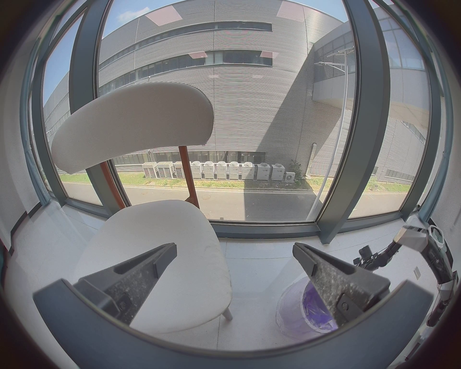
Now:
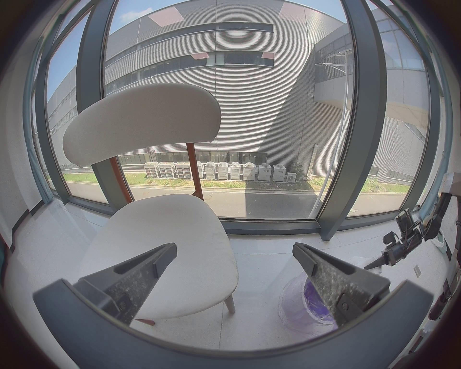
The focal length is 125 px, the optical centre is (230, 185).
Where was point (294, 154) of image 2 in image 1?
[293, 155]
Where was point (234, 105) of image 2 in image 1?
[232, 104]
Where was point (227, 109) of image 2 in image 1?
[225, 109]
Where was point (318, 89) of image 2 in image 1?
[317, 88]
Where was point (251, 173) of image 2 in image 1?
[250, 172]
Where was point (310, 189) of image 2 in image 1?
[309, 188]
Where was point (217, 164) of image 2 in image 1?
[215, 164]
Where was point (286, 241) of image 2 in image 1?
[285, 244]
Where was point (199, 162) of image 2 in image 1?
[197, 162]
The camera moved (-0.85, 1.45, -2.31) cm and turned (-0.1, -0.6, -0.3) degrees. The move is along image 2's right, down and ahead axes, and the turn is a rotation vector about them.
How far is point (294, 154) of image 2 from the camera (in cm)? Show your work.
In image 1: (293, 155)
Lens distortion: small
Corrected for the turn = (293, 155) rotated by (0.1, 0.6, 0.3) degrees = (295, 155)
Disparity in x = 295 - 294 = 1 px, too small to triangulate
Depth ≈ 59.1 cm
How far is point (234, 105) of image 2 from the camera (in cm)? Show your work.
In image 1: (232, 104)
Lens distortion: too large to triangulate
Depth ≈ 49.4 cm
